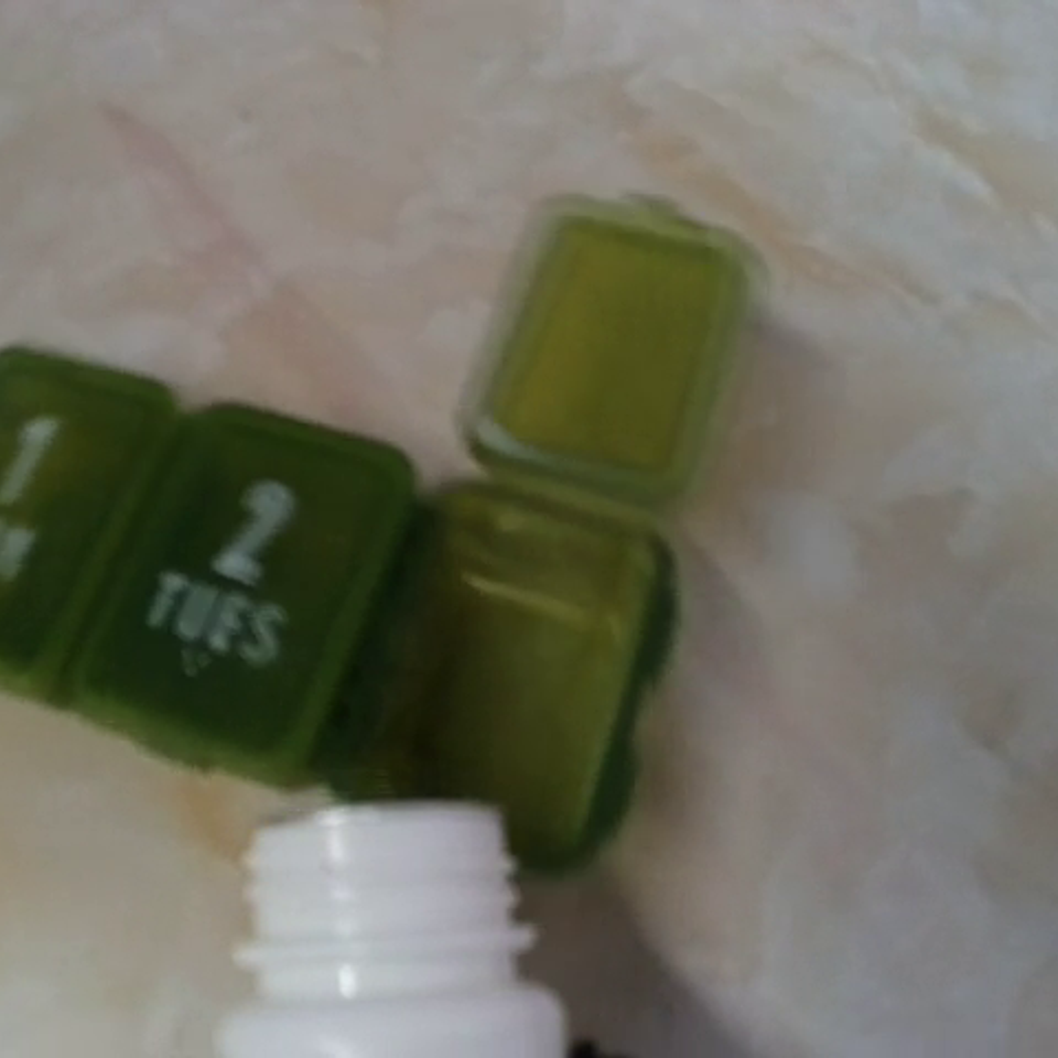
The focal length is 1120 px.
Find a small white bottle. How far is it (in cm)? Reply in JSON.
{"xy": [380, 957], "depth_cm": 8.4}
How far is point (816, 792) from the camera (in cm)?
12.7
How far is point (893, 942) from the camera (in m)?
0.116
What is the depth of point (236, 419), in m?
0.132
